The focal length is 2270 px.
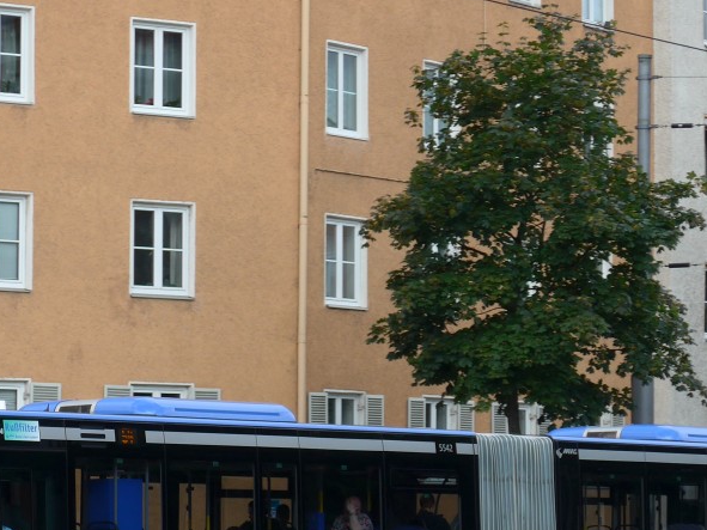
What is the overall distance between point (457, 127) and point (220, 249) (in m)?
4.94

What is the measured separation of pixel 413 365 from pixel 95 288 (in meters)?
5.51

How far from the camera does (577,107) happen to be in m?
32.7

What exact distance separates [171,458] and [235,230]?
1560 centimetres

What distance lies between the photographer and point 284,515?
921 inches

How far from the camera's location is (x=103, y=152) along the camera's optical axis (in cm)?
3639

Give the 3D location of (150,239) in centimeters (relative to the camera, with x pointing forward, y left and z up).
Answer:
(3702, 332, 41)

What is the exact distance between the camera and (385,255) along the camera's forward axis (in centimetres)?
4026

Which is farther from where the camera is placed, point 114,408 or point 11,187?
point 11,187

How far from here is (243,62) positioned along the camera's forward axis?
37.9m

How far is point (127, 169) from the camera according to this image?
3664cm

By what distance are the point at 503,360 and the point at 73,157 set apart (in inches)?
316

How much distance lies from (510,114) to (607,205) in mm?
1903

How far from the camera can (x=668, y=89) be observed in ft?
155

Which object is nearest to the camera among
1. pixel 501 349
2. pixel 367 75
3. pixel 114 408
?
pixel 114 408

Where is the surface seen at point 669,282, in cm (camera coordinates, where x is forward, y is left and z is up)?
(4721, -654, -38)

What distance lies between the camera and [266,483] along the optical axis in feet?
76.3

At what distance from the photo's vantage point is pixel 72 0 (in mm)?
36147

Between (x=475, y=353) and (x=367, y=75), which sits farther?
(x=367, y=75)

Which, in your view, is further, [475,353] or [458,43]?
[458,43]

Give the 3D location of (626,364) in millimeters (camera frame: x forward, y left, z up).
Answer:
(33549, -4021, -1466)

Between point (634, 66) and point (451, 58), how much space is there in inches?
557

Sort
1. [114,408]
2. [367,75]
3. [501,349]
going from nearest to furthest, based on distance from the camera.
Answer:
[114,408] → [501,349] → [367,75]
